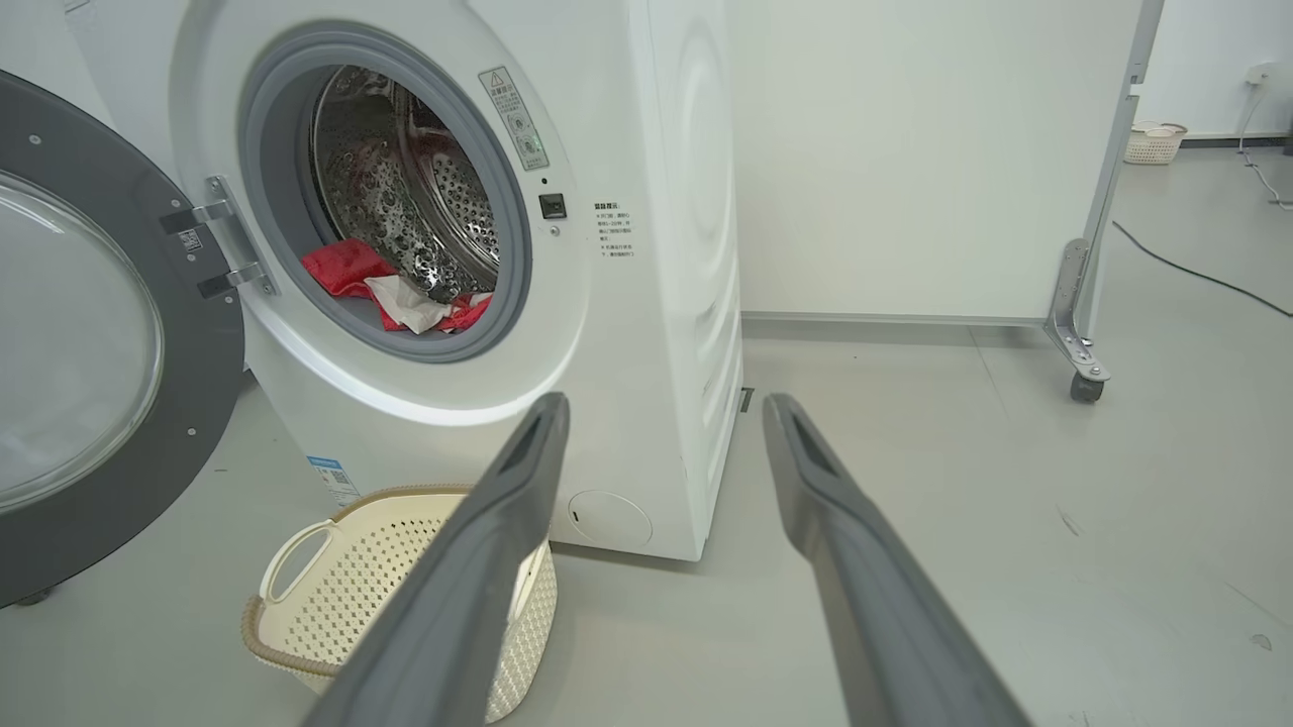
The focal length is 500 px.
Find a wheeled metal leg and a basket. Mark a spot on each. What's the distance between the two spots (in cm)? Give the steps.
Wheeled metal leg: at (1088, 380), depth ≈ 72.5 cm
Basket: at (307, 619), depth ≈ 51.4 cm
Offset across the image ≈ 105.9 cm
Depth offset = 72.5 - 51.4 = 21.1 cm
Straight-line distance = √(offset across the image² + depth offset²) = √(105.9² + 21.1²) = 108.0 cm
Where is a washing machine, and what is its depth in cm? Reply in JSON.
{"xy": [276, 99], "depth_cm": 41.6}
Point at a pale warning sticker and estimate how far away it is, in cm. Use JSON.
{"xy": [500, 89], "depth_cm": 36.9}
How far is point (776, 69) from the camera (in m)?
0.750
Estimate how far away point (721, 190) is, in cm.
61.4
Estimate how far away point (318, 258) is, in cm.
54.1
